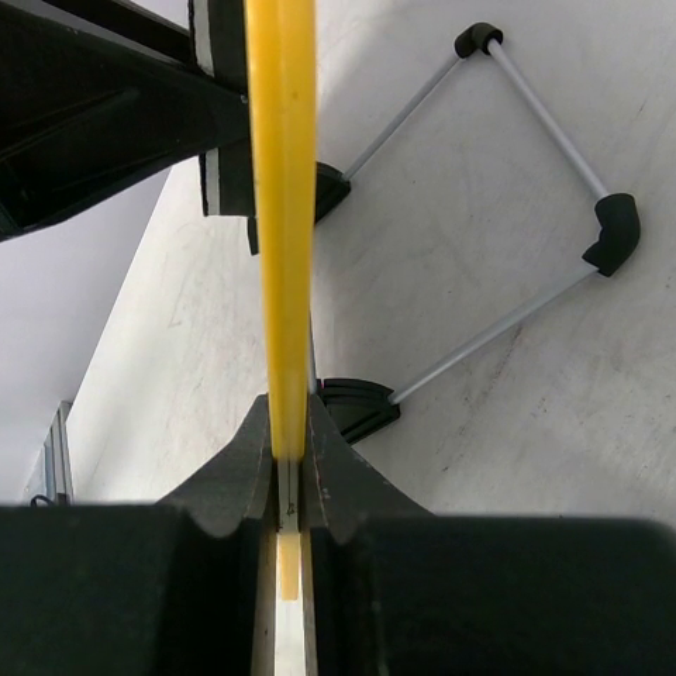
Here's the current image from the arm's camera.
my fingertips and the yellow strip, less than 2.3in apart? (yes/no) no
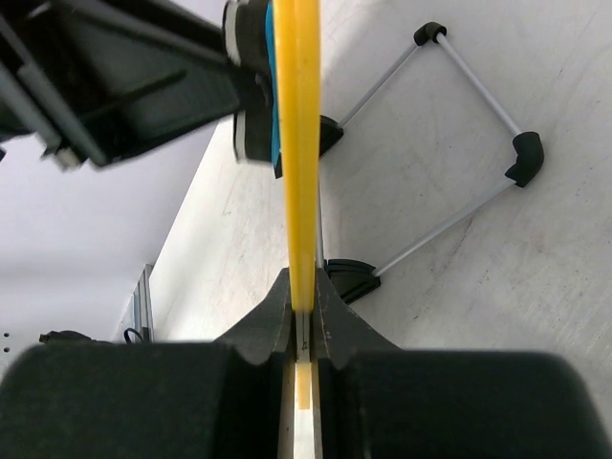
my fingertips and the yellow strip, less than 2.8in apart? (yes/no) no
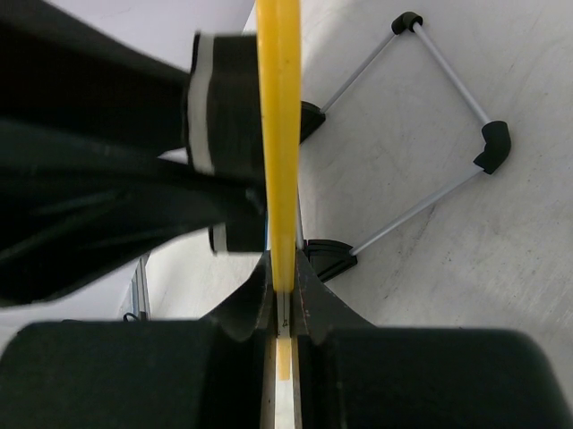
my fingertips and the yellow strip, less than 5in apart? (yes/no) yes
